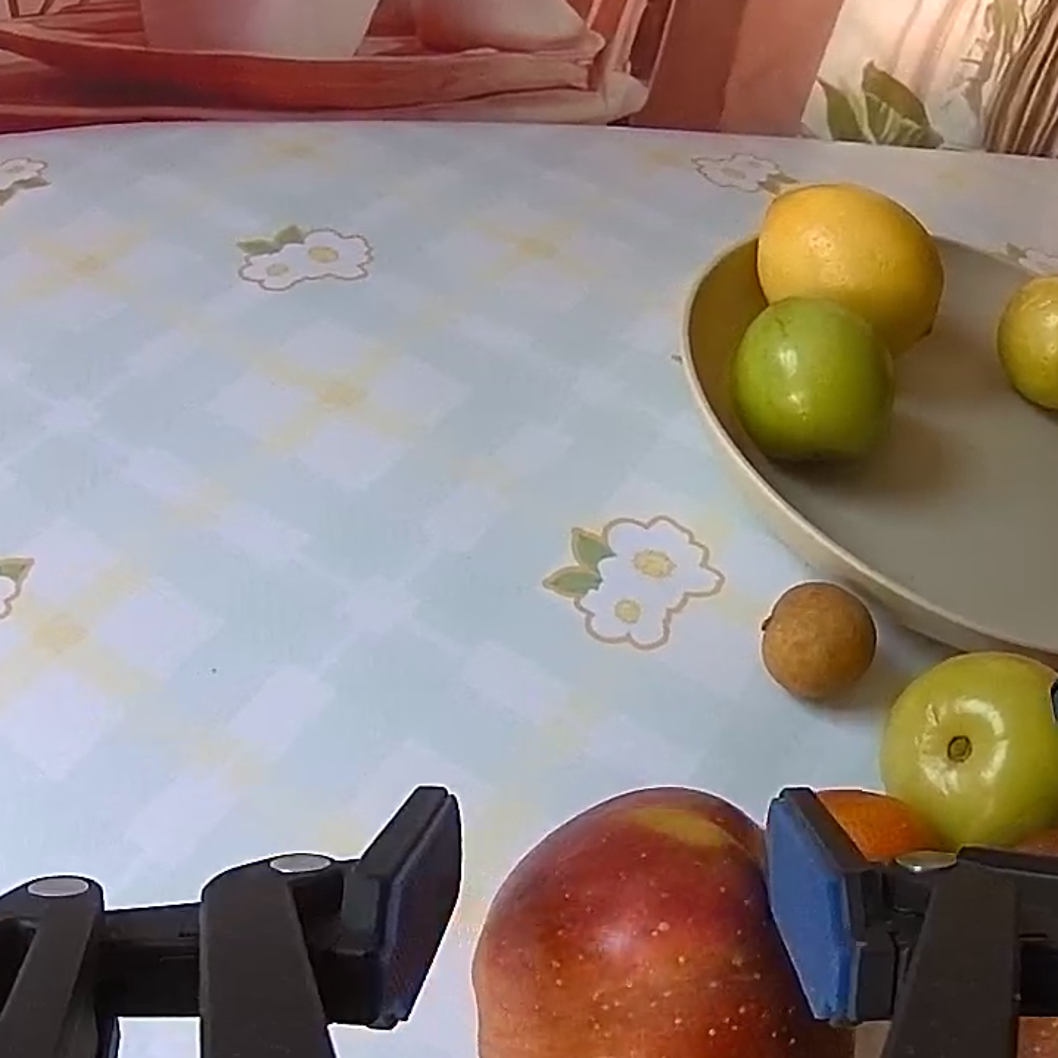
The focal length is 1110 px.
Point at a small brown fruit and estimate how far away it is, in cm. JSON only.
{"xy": [818, 644], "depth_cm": 25.1}
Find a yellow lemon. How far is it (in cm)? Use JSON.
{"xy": [843, 245], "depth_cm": 32.0}
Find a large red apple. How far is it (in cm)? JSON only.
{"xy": [629, 970], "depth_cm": 14.2}
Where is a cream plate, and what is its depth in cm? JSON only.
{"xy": [998, 523], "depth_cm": 31.6}
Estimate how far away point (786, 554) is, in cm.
29.6
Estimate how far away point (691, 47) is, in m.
0.576
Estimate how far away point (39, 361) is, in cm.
29.2
